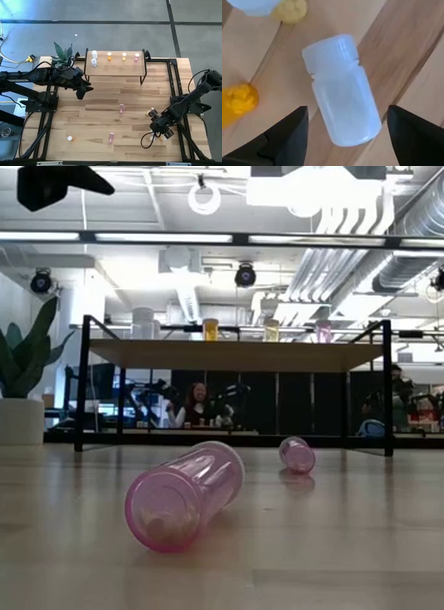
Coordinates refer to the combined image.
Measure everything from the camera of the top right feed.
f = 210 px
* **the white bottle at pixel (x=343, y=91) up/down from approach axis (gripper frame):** 13 mm up.
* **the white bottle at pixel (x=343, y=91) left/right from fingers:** 5 mm left.
